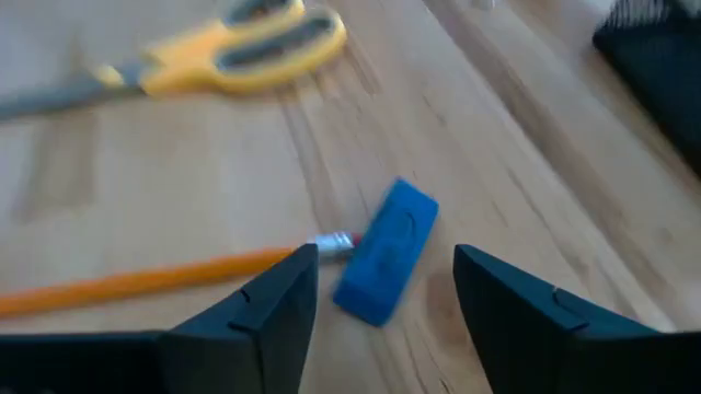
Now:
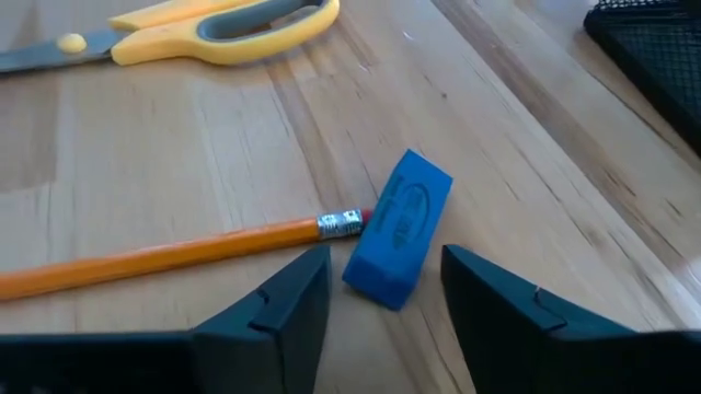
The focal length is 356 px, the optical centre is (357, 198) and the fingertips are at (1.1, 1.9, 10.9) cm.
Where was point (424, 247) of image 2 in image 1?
[407, 271]
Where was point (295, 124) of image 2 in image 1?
[300, 151]
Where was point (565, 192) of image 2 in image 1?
[556, 220]
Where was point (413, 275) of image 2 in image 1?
[395, 297]
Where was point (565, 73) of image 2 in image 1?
[569, 95]
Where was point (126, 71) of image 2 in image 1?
[154, 101]
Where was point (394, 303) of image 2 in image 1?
[377, 322]
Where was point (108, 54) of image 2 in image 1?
[138, 85]
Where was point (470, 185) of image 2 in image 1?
[461, 212]
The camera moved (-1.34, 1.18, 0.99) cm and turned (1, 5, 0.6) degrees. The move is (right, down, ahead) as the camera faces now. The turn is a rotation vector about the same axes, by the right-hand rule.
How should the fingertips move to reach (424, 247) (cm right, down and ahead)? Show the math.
Same point in image 1: (407, 271)
Lens distortion: small
Corrected for the turn = (407, 271) rotated by (-1, -5, -0.6) degrees = (377, 276)
Disparity in x = 377 - 424 = -47 px
Pixels from centre = 377 - 357 = 20 px
Depth = (focal length * move right - pixels from centre * move ahead) / disparity = (356 * (-1.34) - 20 * 0.99) / (-47) = (-477.04 - 19.8) / (-47) = -496.84 / (-47) = 10.6 cm
Right of the camera = (x - centre x) * depth / focal length = (424 - 357) * 10.6 / 356 = 2.0 cm
Down from the camera = (y - centre y) * depth / focal length = (247 - 198) * 10.6 / 356 = 1.5 cm
From the fingertips = (right, down, depth) - fingertips = (2.0, 1.5, 10.6) - (1.1, 1.9, 10.9) = (0.9, -0.4, -0.3) cm
Between the fingers? yes
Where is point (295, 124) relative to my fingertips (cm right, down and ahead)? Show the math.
Same point in image 1: (300, 151)
Lens distortion: small
Corrected for the turn = (300, 151) rotated by (-1, -5, -0.6) degrees = (267, 157)
Disparity in y = 157 - 124 = 33 px
Pixels from centre = 157 - 198 = -41 px
Depth = (focal length * move down - pixels from centre * move ahead) / disparity = (356 * 1.18 - (-41) * 0.99) / 33 = (420.08 - (-40.59)) / 33 = 460.67 / 33 = 14.0 cm
Right of the camera = (x - centre x) * depth / focal length = (295 - 357) * 14.0 / 356 = -2.4 cm
Down from the camera = (y - centre y) * depth / focal length = (124 - 198) * 14.0 / 356 = -2.9 cm
From the fingertips = (right, down, depth) - fingertips = (-2.4, -2.9, 14.0) - (1.1, 1.9, 10.9) = (-3.5, -4.8, 3.1) cm
Between the fingers? no
